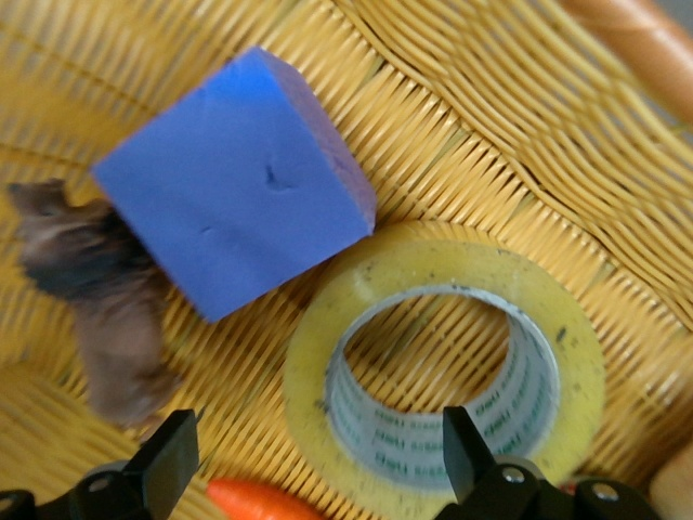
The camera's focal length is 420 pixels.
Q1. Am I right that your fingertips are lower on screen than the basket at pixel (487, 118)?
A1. yes

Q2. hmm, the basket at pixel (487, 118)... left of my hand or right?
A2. right

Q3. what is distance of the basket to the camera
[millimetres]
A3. about 155 mm

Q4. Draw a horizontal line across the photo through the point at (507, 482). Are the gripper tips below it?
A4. no

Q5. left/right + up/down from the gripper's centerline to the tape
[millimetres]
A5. right 23 mm, down 20 mm

